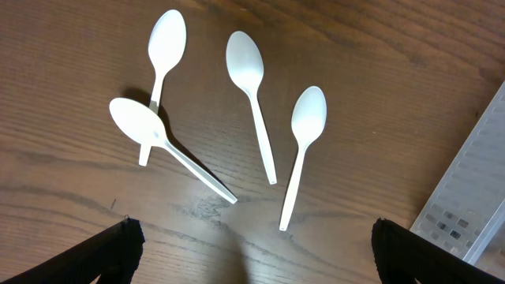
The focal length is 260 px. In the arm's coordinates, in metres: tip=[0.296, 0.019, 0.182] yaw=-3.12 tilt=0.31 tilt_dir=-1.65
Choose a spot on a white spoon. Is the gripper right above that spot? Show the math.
White spoon: at (245, 62)
Where the gripper would land: (247, 147)
Gap right in the image: about -0.004 m
Gap up in the image: about 0.090 m
Image right, in the arm's axes = (cos(yaw), sin(yaw)) = (cos(-3.12), sin(-3.12)) = (-1.000, -0.022)
Image up, in the arm's axes = (-sin(yaw), cos(yaw)) = (0.022, -1.000)
Move = gap right * image right + gap up * image up = -0.004 * (-1.000, -0.022) + 0.090 * (0.022, -1.000) = (0.006, -0.090) m
Goal = tip + move = (0.296, 0.019) + (0.006, -0.090) = (0.302, -0.071) m
Distance to move = sqrt(0.006^2 + (-0.090)^2) = 0.090 m
Lined up (within 0.02 m)? 0.090 >= 0.02, so no
